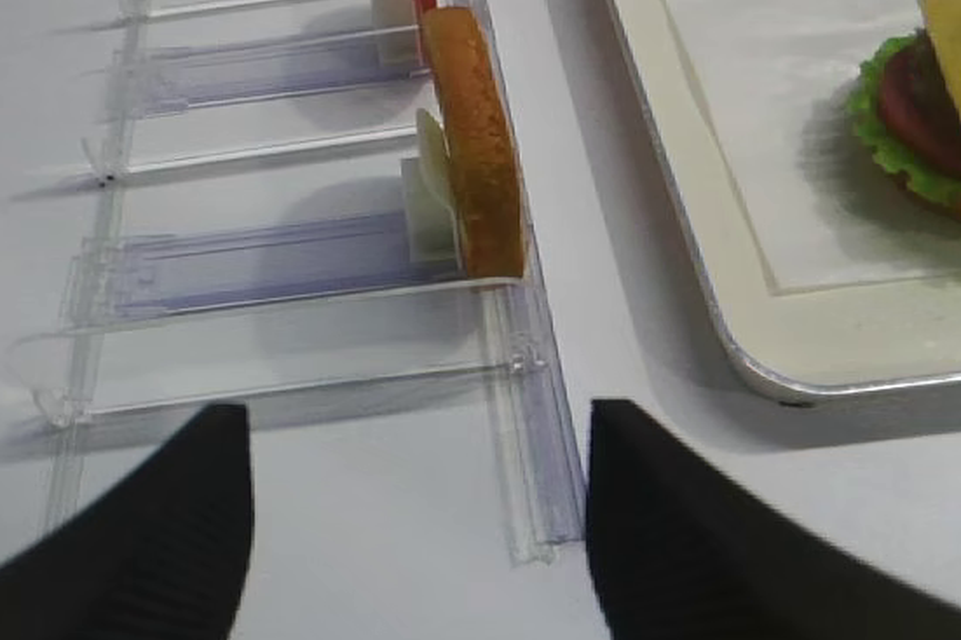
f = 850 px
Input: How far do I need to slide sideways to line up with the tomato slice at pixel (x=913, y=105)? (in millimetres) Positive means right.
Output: +185
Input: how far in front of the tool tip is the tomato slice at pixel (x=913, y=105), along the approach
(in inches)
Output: 8.4
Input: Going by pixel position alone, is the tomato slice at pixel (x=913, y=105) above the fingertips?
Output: yes
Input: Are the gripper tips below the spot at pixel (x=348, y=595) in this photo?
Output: no
